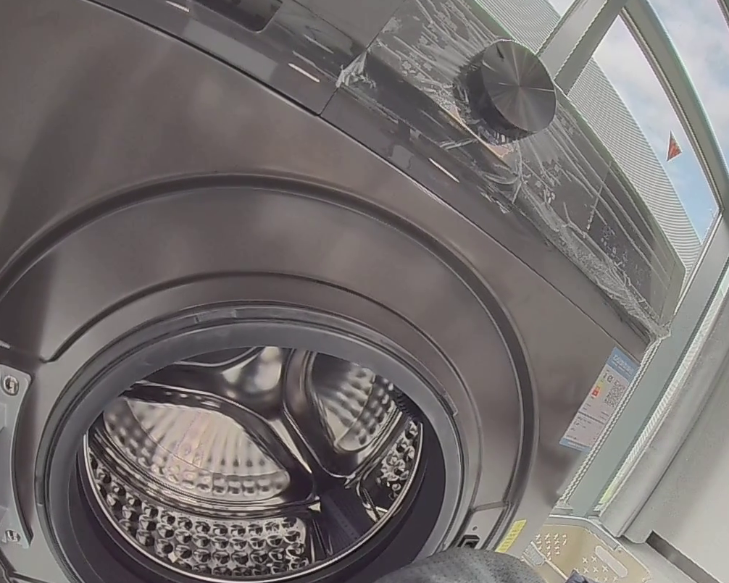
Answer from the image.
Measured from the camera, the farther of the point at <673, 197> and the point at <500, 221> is the point at <673, 197>.
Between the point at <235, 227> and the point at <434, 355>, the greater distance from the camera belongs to the point at <434, 355>.
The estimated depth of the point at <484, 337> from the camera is 10 inches.
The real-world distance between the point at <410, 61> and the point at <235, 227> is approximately 5 inches.
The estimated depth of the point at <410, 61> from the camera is 8 inches.
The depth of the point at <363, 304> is 9 inches.
